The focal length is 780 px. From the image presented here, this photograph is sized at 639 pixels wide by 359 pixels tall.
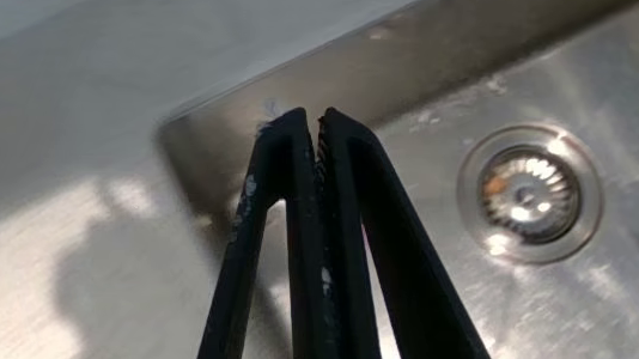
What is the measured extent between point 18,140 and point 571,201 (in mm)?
464

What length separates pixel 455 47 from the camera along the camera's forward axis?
1.981ft

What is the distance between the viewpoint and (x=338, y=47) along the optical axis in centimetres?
49.9

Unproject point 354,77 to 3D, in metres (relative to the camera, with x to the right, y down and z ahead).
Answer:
(0.023, -0.072, 0.556)

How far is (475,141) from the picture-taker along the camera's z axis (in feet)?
2.302

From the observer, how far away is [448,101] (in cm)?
70.0

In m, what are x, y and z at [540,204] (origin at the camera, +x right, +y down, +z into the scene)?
(0.188, 0.021, 0.691)

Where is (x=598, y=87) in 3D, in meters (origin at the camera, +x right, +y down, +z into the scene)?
(0.246, -0.082, 0.716)

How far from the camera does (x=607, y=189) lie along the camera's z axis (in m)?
0.696

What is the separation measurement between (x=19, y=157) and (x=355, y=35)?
0.726 feet

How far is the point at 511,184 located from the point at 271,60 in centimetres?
29.9

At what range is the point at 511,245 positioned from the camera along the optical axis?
682 millimetres

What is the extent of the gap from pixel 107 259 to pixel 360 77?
0.225 meters

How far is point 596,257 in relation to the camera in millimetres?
682

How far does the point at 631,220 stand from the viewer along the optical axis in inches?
27.16

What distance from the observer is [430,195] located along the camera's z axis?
2.251ft

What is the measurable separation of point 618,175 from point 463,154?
0.435 feet
